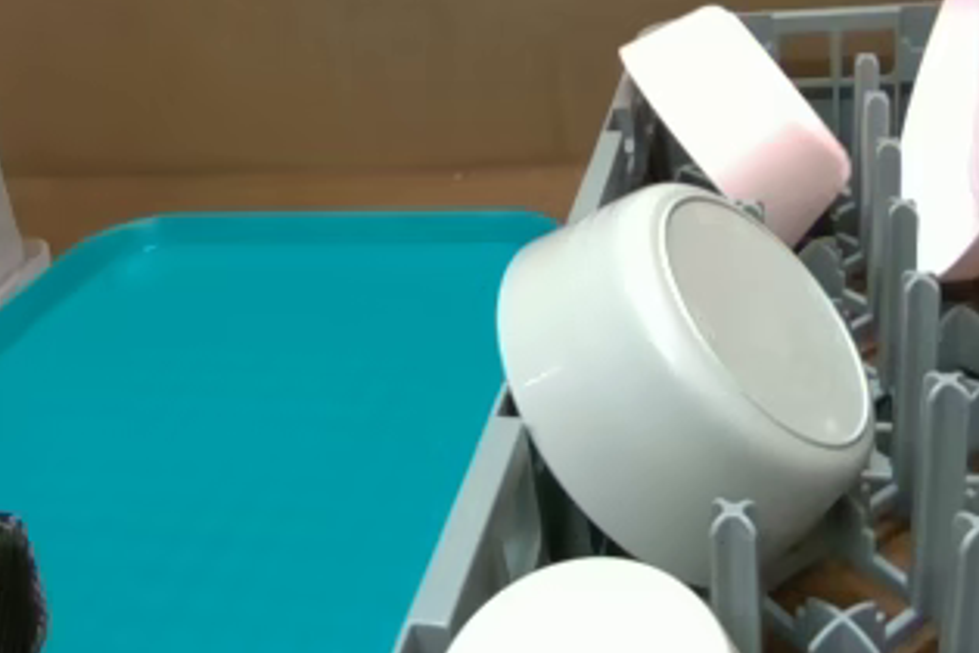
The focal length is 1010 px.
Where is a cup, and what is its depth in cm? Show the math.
Location: (672, 334)
Opposite edges: (603, 210), (775, 555)
Span in pixels = sqrt((775 - 603)**2 + (555 - 210)**2) = 385 px
True span ~ 10.1 cm
Distance from the camera = focal length * true span / span in pixels = 1010 * 10.1 / 385 = 26.5 cm
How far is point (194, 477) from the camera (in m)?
0.41
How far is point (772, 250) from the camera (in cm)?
31.5
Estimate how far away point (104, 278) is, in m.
0.59
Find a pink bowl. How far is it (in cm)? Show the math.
Location: (744, 122)
Opposite edges: (664, 26), (819, 216)
Span in pixels = sqrt((819 - 664)**2 + (216 - 26)**2) = 245 px
True span ~ 10.4 cm
Distance from the camera = focal length * true span / span in pixels = 1010 * 10.4 / 245 = 42.9 cm
